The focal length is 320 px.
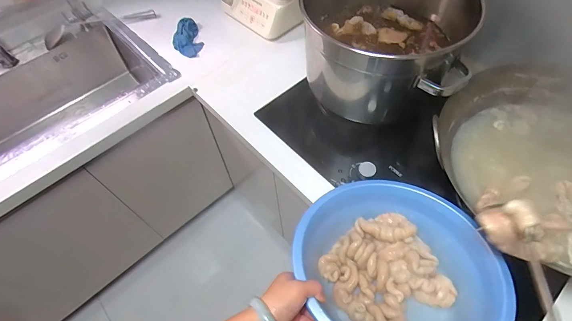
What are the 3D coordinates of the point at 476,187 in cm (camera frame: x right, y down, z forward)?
(35.1, 5.0, 58.8)

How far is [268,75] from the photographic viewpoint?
107.6 cm

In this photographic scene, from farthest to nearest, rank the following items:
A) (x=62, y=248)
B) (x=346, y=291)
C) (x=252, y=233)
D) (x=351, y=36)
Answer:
(x=252, y=233) → (x=62, y=248) → (x=351, y=36) → (x=346, y=291)

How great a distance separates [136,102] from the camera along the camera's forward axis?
36.91 inches

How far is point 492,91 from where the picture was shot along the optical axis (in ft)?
2.24

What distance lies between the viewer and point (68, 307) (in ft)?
4.34

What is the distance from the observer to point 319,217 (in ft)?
1.84

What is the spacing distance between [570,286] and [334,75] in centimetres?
62.0

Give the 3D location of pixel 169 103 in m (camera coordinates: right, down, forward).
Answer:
(-0.353, -0.172, 0.969)

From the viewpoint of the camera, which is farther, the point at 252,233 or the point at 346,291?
the point at 252,233

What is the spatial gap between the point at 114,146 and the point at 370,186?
2.455 feet

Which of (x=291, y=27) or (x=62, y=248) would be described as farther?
(x=62, y=248)

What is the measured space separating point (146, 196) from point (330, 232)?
3.054 feet

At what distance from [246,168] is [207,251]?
1.603ft

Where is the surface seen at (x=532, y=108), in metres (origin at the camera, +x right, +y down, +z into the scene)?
(0.534, -0.113, 0.689)

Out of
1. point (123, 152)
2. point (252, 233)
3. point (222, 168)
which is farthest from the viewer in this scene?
point (252, 233)

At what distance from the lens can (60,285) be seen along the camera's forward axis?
125.4 centimetres

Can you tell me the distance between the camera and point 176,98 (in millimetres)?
975

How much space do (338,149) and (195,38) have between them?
1.992 ft

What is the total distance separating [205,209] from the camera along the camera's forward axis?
1.62 m

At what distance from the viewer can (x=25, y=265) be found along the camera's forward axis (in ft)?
3.59

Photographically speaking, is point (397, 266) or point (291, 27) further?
point (291, 27)

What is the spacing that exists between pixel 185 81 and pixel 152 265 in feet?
3.35
